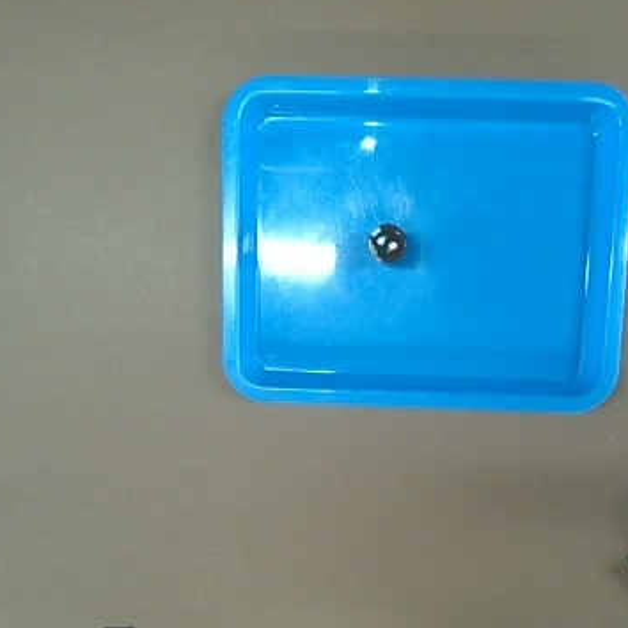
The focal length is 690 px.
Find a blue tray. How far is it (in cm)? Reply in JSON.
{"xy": [502, 176], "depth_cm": 58.0}
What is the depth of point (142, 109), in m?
0.580
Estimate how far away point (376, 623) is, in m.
0.645
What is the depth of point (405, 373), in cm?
60.8
